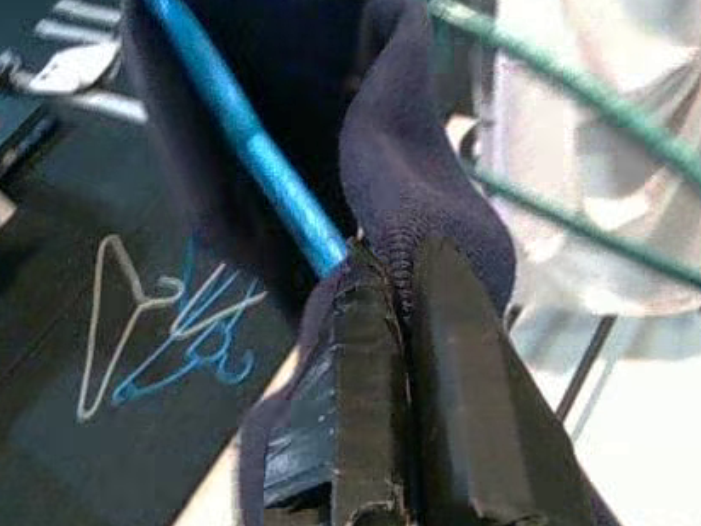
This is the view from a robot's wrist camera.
Need the closer of point <368, 399> and point <170, 458> to the camera. Point <368, 399>
Which sits further from the lens, point <36, 133> or point <39, 348>? Point <36, 133>
For this photo, is point <676, 480> or point <235, 370> closer to the camera? Point <676, 480>
Depth reading at point <659, 332>? Use cm. 96.6 centimetres
